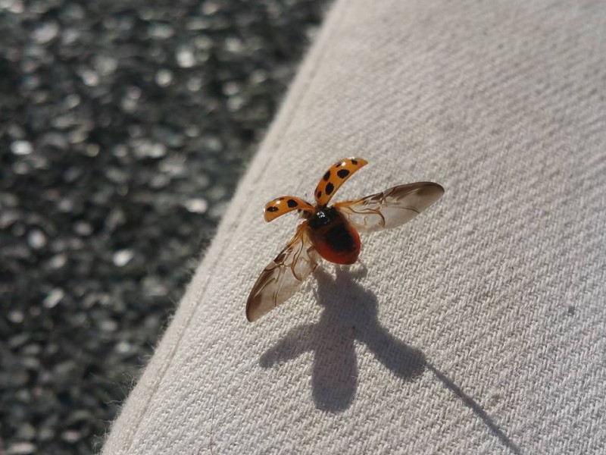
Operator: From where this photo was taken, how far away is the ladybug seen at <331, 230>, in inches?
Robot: Around 2.5 inches.
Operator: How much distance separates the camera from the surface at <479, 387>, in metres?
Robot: Close to 0.060 metres.
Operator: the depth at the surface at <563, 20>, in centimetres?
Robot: It's 7.4 centimetres away.
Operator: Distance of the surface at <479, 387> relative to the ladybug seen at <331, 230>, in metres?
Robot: I'd say 0.015 metres.
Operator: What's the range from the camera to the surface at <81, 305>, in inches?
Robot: Close to 3.1 inches.
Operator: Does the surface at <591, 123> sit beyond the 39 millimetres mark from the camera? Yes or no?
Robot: Yes.
